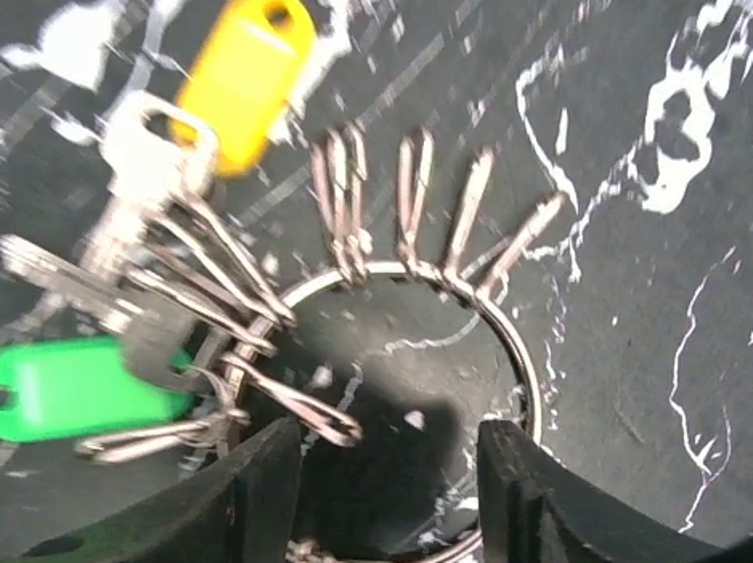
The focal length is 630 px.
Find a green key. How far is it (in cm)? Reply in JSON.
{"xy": [61, 388], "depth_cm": 14.6}
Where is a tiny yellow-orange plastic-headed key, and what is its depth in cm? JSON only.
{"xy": [248, 68], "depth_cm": 15.2}
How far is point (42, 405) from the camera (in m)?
0.145
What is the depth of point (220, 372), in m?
0.155
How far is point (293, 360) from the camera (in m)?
0.160
